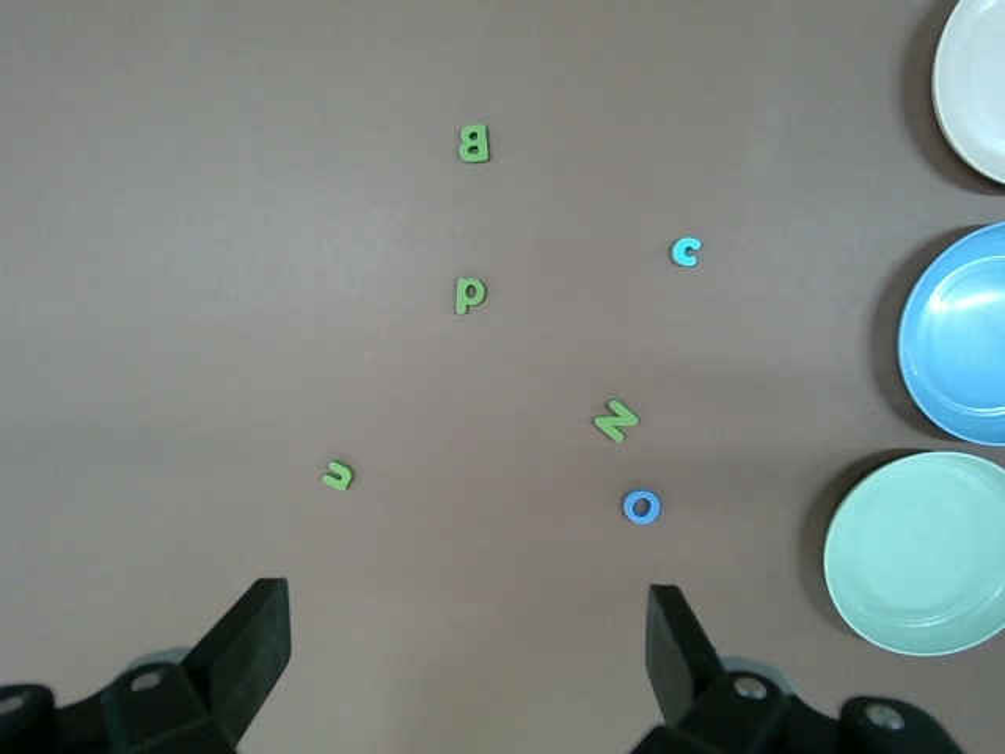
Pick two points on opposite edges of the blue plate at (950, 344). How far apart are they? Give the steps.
True size ≈ 16.6 cm
Edge pixels: (951, 247), (951, 432)
Size in the image = 432 − 247 = 185 px
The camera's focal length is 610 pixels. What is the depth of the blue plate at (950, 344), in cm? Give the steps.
Depth = focal length × true size / size in the image = 610 × 16.6 / 185 = 54.7 cm
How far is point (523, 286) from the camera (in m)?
0.553
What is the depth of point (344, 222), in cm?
54.8
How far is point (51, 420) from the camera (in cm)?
57.8
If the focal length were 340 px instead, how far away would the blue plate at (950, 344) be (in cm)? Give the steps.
Depth = focal length × true size / size in the image = 340 × 16.6 / 185 = 30.5 cm
